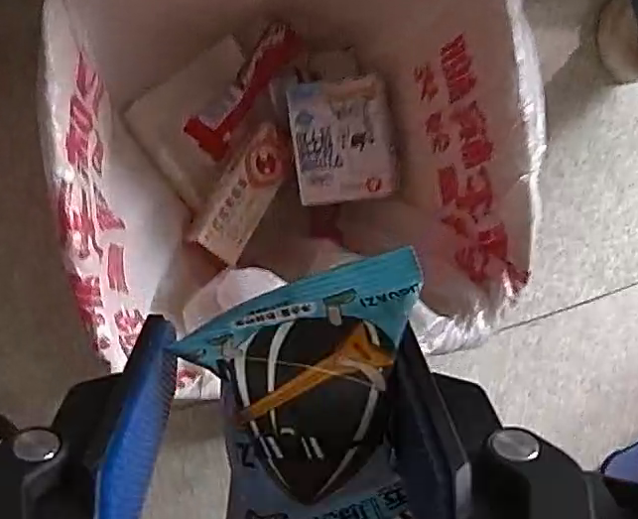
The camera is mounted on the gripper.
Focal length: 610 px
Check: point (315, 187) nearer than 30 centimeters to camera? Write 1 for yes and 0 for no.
0

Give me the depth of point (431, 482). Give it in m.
0.081 meters.

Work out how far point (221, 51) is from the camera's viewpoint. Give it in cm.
40.2 centimeters.

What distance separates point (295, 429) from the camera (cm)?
10.1 centimeters.

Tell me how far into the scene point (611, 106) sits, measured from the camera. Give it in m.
0.551 meters.

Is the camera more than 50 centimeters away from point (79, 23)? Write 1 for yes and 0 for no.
0

